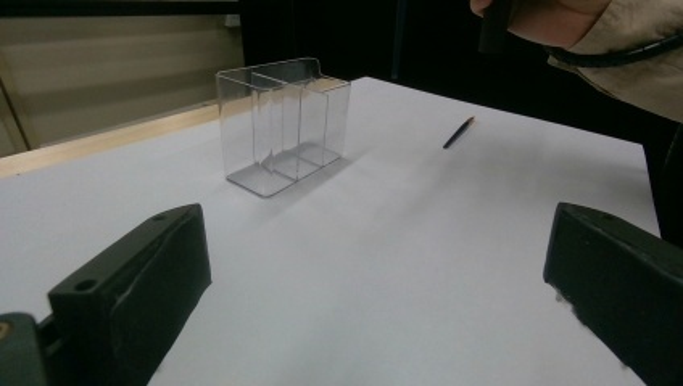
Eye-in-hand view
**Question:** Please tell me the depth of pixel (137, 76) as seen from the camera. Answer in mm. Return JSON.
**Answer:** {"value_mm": 1381}

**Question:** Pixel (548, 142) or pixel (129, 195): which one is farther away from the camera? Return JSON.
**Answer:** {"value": "pixel (548, 142)"}

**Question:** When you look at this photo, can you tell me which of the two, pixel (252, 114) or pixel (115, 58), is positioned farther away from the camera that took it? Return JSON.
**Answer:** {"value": "pixel (115, 58)"}

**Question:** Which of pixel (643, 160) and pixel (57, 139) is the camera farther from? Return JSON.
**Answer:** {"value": "pixel (57, 139)"}

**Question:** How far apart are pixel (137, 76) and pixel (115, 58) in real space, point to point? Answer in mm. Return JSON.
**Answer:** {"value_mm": 100}

